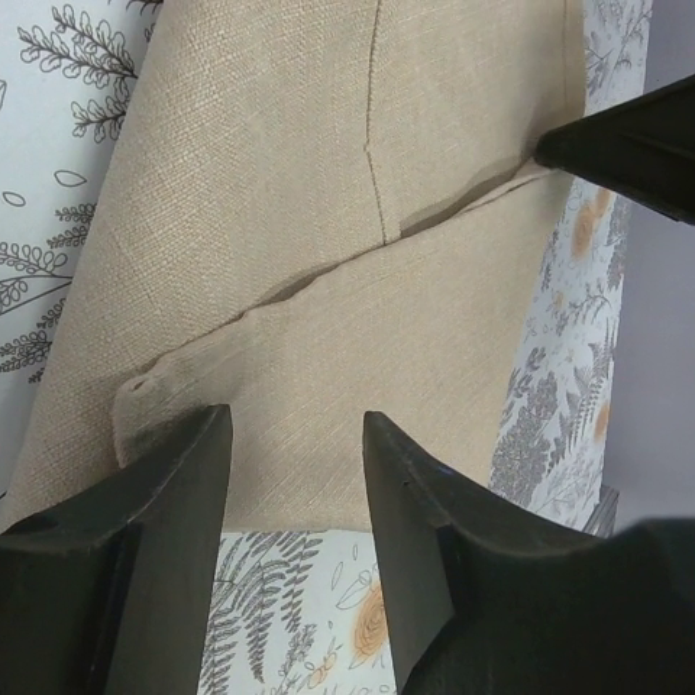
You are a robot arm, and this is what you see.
Input: I'd like the distance from the camera to the beige woven napkin at x=300, y=136.
Output: 15.9 cm.
